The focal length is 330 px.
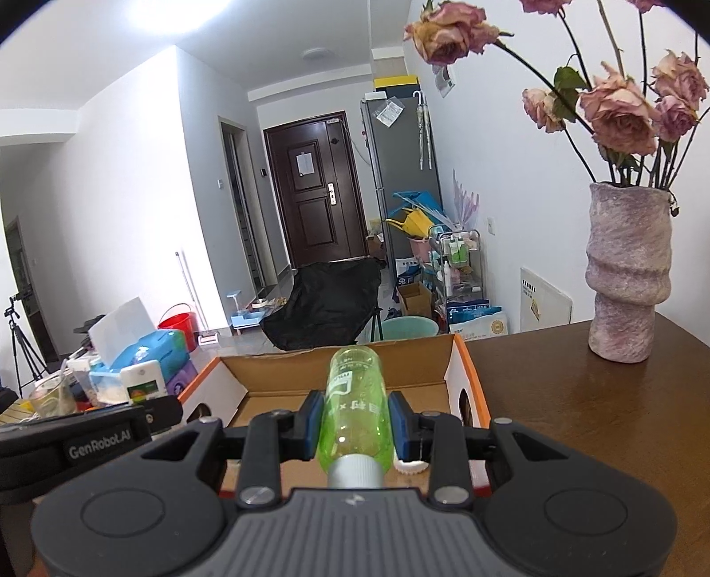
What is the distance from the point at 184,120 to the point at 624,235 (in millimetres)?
2945

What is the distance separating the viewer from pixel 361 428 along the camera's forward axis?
0.358ft

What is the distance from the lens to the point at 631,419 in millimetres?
260

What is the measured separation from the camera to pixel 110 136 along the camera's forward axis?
202.0 cm

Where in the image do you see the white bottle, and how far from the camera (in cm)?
(144,377), 17.3 cm

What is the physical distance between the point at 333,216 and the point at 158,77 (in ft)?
9.849

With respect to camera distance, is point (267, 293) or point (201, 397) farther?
point (267, 293)

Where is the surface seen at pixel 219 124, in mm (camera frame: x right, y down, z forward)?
(-1415, -2021, 2757)

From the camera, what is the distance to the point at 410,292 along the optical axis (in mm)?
2330

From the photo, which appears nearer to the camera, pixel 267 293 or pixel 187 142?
pixel 187 142

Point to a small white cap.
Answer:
(411, 466)

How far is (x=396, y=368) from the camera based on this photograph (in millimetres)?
409

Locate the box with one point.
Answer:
[391, 360]

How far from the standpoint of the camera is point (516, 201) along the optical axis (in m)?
1.228

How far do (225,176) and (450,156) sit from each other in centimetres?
216.9

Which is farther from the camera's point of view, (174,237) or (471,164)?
(174,237)

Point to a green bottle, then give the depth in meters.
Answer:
(357, 406), 0.117 meters

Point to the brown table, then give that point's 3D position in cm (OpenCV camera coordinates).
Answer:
(599, 422), at (26.5, 11.1, 27.6)

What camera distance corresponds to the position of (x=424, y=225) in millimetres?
2385

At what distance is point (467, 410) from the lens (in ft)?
0.991

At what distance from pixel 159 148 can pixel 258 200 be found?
1678 mm

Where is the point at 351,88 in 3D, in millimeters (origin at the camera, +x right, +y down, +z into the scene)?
(-75, -3124, 3656)
